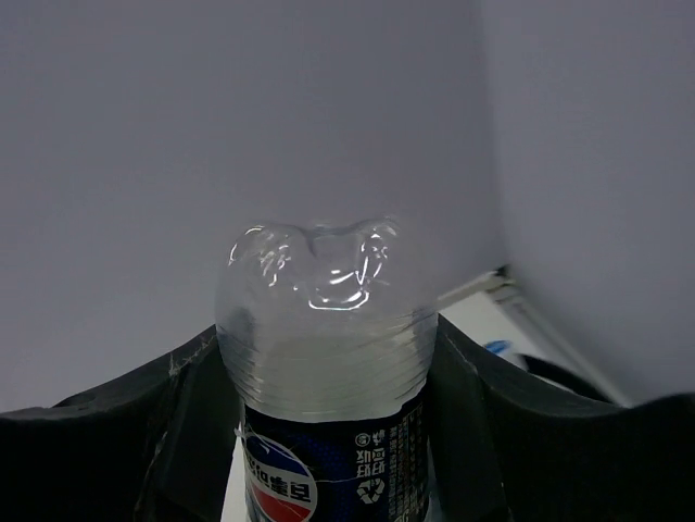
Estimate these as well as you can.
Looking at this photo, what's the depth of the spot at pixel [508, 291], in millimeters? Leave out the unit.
710
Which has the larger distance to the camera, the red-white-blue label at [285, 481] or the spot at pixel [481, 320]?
spot at pixel [481, 320]
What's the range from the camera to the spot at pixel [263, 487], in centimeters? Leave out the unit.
11.2
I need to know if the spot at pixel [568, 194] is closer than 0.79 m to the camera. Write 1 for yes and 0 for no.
1
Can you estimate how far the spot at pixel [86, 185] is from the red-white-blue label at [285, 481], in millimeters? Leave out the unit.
483
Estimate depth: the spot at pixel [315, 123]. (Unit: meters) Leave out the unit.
0.516
